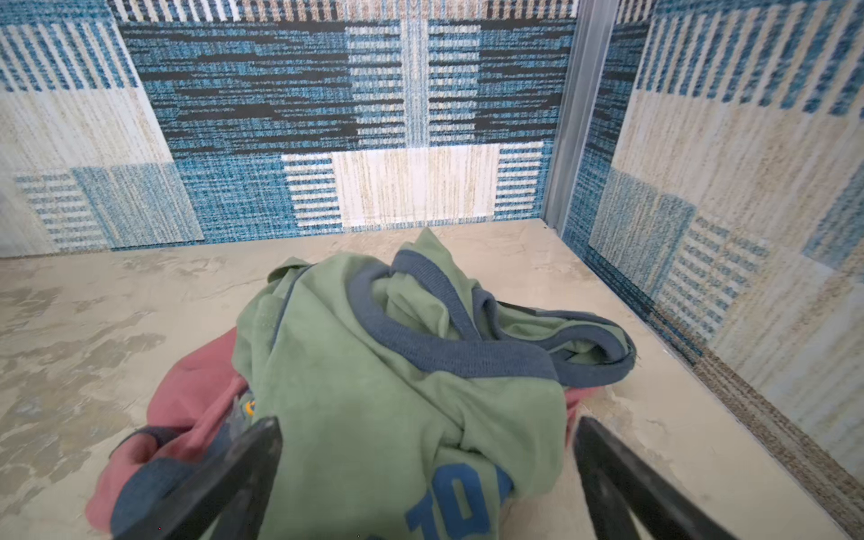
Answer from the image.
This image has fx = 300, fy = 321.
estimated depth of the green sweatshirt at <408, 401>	12.8 cm
